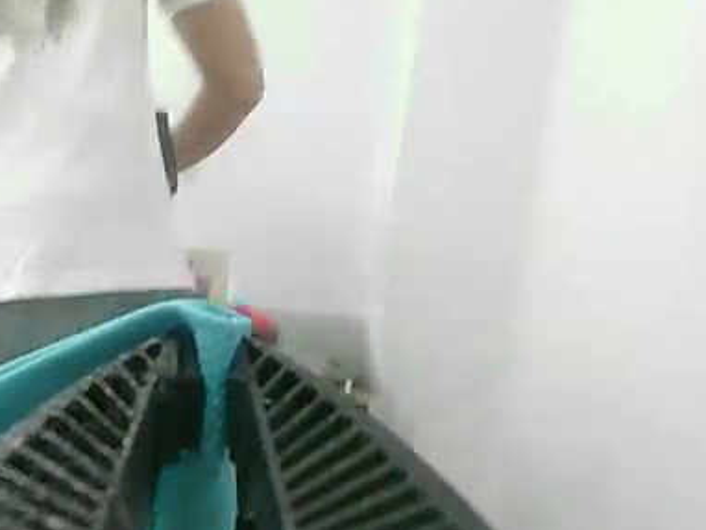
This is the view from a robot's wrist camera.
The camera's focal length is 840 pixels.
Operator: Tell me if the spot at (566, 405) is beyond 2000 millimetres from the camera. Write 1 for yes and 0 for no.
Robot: 0
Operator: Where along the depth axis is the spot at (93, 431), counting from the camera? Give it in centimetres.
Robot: Approx. 10.2 centimetres.
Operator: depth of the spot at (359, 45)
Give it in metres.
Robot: Approx. 2.140 metres.
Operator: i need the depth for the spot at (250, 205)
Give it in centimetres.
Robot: Approx. 217.3 centimetres.
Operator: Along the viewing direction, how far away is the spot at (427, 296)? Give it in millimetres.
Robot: Approx. 1988 millimetres.
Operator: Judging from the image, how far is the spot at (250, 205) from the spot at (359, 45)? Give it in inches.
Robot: Approx. 19.8 inches.
